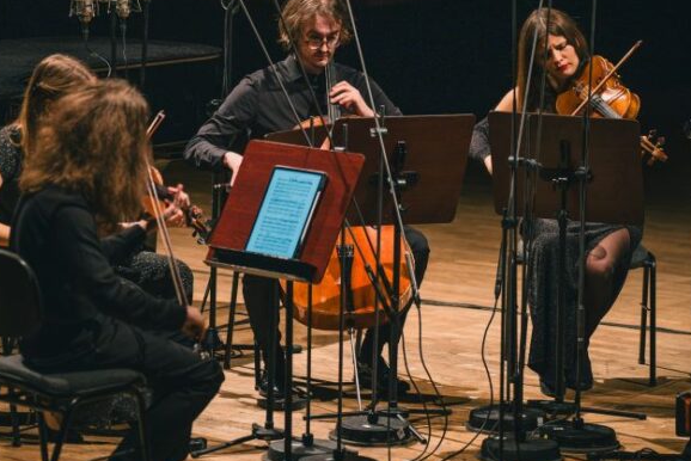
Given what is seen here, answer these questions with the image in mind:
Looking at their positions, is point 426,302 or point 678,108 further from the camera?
point 678,108

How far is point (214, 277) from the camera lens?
11.6 metres

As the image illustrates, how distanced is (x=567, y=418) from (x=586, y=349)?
32cm

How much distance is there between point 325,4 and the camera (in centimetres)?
1148

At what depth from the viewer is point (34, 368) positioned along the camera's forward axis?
843 cm

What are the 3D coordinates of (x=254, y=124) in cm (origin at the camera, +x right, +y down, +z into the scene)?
(-27, -31, 1192)

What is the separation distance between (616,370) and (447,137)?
6.07 ft

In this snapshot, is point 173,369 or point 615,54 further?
point 615,54

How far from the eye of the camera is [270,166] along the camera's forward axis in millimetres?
9482

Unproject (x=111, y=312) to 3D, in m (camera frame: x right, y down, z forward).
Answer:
(-0.49, 0.17, 8.41)

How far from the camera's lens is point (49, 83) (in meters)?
9.49

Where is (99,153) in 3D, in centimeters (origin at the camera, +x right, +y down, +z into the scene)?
(-52, -16, 846)

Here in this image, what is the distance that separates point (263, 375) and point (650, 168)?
9.11 meters

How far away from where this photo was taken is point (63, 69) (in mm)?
9454

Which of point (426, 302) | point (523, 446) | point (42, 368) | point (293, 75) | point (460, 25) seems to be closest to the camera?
point (42, 368)

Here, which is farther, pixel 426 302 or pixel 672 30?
pixel 672 30

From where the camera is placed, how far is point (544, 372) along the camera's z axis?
452 inches

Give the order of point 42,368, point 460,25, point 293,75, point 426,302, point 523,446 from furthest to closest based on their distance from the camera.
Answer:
1. point 460,25
2. point 426,302
3. point 293,75
4. point 523,446
5. point 42,368

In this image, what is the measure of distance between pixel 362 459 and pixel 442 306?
14.3 feet

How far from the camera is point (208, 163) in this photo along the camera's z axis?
455 inches

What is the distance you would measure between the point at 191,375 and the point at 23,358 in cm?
46

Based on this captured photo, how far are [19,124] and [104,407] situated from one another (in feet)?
3.56

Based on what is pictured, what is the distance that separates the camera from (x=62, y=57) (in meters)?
9.50
